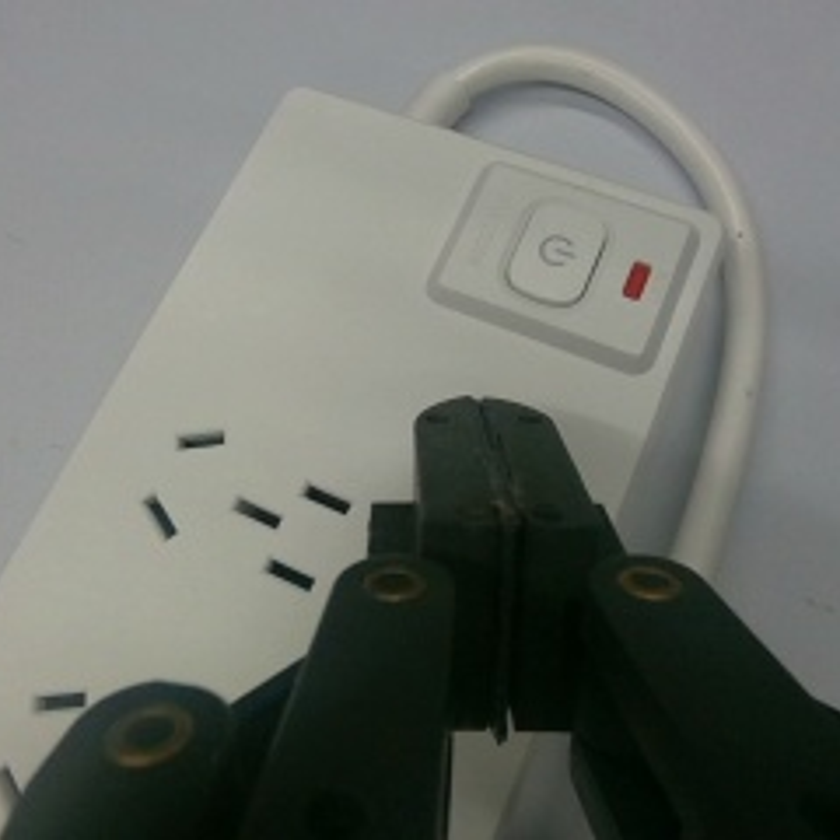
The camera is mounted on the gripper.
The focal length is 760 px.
Query: If the red indicator were pushed toward the right edge of the photo, would it get horizontally farther from the power strip?
Result: yes
Query: Say the power button at (558, 246) is blown leftward. Does it drift toward the edge or the middle of the image?
Result: the middle
Query: If the power strip and the red indicator traded places, would the red indicator then be on the left or right of the power strip in the photo?
Result: left
Query: If the power button at (558, 246) were nudged toward the picture's centre line, which way would it travel, right or left?
Result: left
